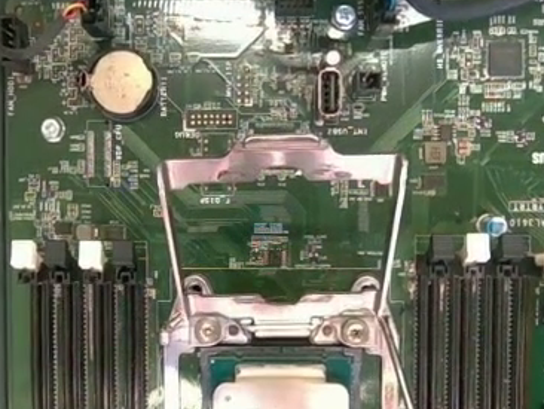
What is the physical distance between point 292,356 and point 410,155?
7.4cm

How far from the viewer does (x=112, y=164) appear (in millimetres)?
191

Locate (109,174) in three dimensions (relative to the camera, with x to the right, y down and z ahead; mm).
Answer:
(-53, -10, 191)

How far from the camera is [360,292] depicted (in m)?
0.186

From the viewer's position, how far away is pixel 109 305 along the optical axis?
185mm

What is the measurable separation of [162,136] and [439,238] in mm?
94

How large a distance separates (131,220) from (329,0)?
3.75 inches

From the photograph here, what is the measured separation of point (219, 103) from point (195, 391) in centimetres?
9.3

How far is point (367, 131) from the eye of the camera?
192 mm

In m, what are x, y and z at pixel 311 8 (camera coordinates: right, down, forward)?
(0.012, -0.062, 0.191)

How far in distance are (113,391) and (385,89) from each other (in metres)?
0.131

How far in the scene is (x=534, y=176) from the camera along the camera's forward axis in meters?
0.193

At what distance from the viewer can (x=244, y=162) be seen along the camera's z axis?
18.4cm

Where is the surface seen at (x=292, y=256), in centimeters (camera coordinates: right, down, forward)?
(0.6, 1.7, 19.1)

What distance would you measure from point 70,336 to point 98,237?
0.033 meters

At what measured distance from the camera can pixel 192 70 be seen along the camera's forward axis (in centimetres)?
19.2

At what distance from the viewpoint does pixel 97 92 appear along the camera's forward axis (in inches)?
7.31

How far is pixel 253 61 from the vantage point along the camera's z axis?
193 mm
